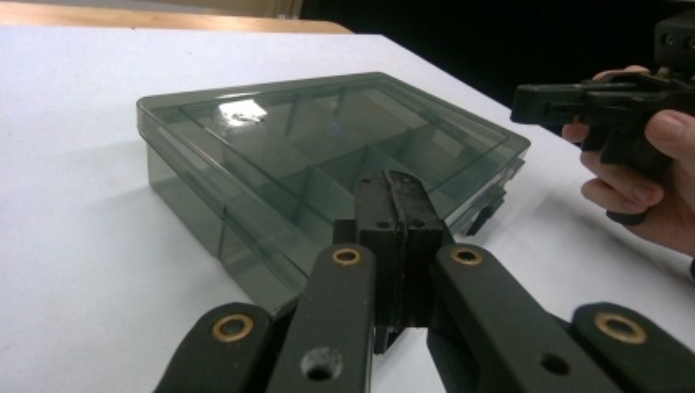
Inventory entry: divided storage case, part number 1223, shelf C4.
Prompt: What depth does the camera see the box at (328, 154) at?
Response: about 18.7 cm

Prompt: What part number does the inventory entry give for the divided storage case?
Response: Part number 1223.

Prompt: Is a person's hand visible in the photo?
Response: Yes, part of a hand can be seen on the right side.

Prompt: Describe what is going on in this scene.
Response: A see-through, greenish-grey plastic case with dividers sits closed on a white surface. A black gripper with brass-coloured rings at its joints reaches in from the bottom of the view. On the right, a hand holds another black device, and the background behind it is dark.

